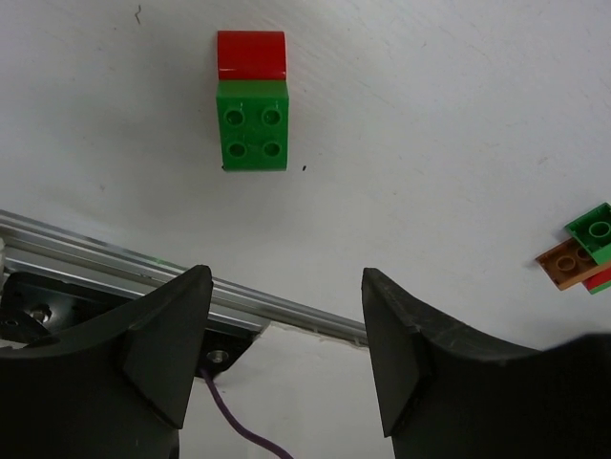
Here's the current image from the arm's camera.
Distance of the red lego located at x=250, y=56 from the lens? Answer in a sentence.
Measured from the camera, the red lego located at x=250, y=56 is 16.9 cm away.
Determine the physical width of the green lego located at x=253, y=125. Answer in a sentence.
The green lego located at x=253, y=125 is roughly 3.0 cm across.
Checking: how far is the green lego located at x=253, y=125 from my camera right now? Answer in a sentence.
From where the picture was taken, the green lego located at x=253, y=125 is about 16.7 cm away.
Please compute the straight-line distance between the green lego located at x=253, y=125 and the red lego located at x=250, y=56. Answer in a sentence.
The actual distance between the green lego located at x=253, y=125 and the red lego located at x=250, y=56 is close to 3.2 cm.
